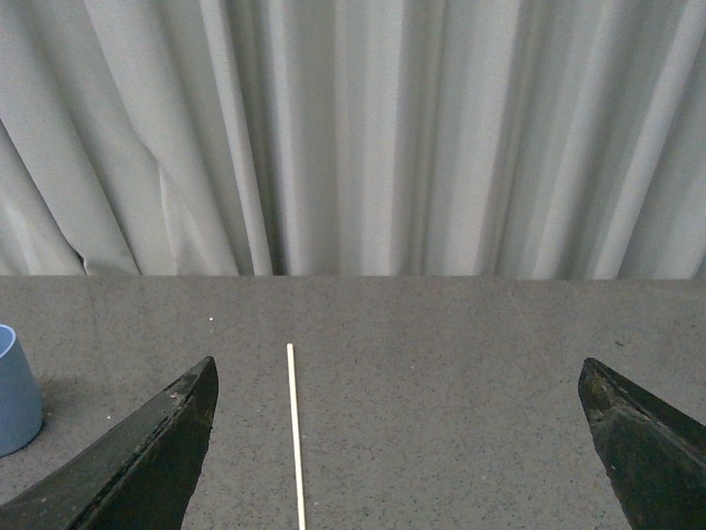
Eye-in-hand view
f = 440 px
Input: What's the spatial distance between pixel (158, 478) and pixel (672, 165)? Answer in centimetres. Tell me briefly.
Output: The estimated distance from pixel (672, 165) to pixel (158, 478) is 76.9 centimetres.
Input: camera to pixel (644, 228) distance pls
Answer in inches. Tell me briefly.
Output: Pixel (644, 228) is at a depth of 27.2 inches.
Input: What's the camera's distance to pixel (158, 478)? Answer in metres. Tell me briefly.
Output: In camera coordinates, pixel (158, 478) has a depth of 0.075 metres.
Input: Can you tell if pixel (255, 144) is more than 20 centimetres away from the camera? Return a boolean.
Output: true
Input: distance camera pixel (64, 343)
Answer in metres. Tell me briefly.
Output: Pixel (64, 343) appears at a camera distance of 0.546 metres.
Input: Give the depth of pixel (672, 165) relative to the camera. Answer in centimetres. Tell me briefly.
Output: In camera coordinates, pixel (672, 165) has a depth of 63.1 centimetres.
